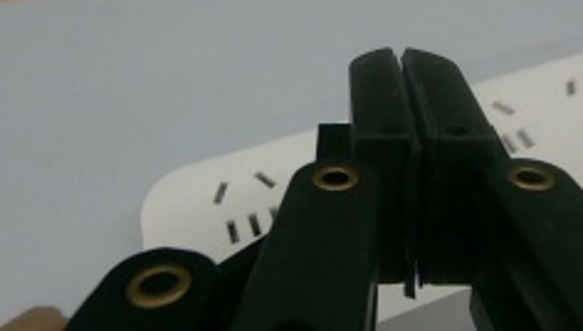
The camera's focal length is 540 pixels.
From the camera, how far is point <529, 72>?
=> 191 mm.
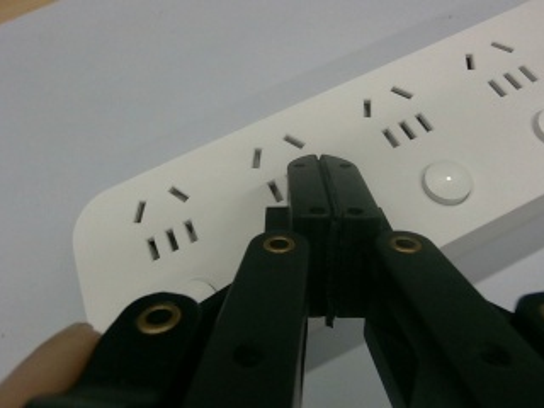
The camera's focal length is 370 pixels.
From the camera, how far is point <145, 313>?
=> 64 mm.
